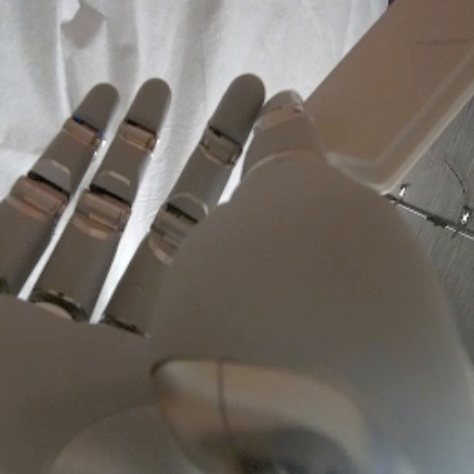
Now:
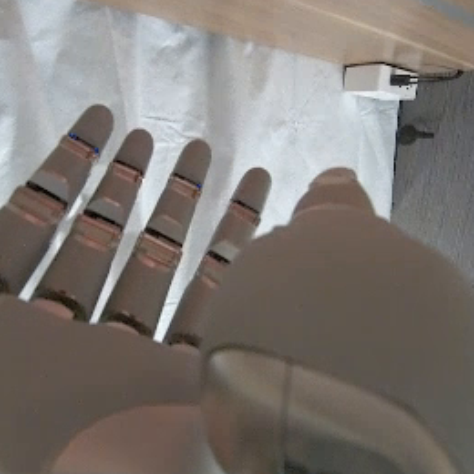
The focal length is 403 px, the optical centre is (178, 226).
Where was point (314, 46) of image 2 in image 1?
out of view
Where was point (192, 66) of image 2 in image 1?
out of view
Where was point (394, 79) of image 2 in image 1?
out of view
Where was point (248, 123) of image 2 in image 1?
out of view
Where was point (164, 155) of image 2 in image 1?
out of view
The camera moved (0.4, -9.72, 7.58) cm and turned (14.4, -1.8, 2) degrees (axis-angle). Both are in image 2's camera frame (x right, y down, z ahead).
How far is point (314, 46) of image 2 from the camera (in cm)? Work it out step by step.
Same point in image 1: out of view, so can't triangulate
Depth by eye ≈ 63.7 cm
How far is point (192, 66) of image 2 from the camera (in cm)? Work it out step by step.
Same point in image 1: out of view, so can't triangulate
Depth by eye ≈ 61.8 cm
